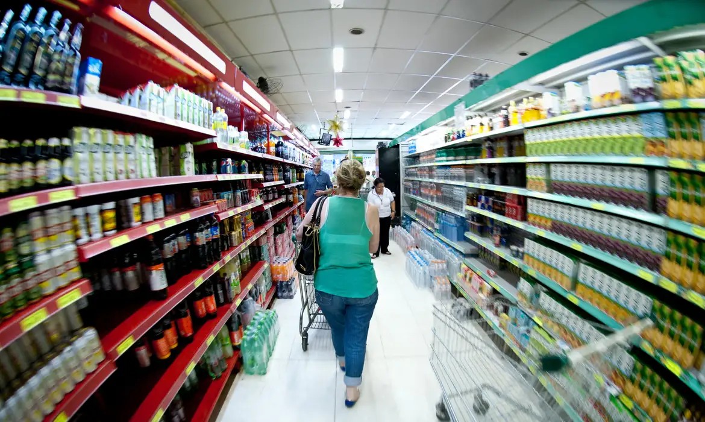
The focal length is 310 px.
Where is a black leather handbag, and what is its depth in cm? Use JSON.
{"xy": [311, 243], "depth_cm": 202.7}
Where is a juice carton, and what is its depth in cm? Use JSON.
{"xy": [81, 155], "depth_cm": 133.1}
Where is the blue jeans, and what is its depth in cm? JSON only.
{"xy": [349, 330], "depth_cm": 206.1}
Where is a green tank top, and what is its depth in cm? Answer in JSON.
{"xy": [345, 251], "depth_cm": 197.2}
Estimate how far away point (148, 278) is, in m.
1.683
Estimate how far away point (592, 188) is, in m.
1.895
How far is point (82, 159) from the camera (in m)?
1.334
